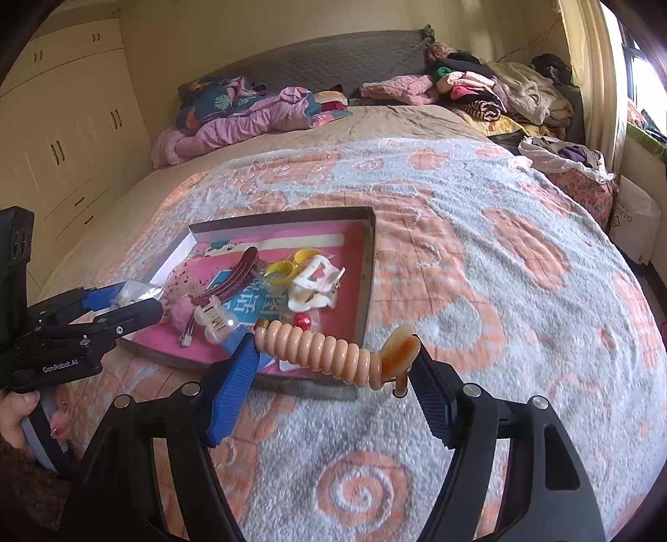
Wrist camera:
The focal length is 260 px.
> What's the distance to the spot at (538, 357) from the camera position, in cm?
15.7 centimetres from the camera.
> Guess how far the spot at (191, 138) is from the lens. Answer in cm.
It's 117.6 centimetres away.
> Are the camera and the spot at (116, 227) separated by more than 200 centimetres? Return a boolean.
False
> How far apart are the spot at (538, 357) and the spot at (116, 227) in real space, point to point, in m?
Around 1.103 metres, point to point.
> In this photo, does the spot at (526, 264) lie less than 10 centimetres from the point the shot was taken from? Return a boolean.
False
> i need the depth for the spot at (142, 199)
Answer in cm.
Estimated at 83.8 centimetres.
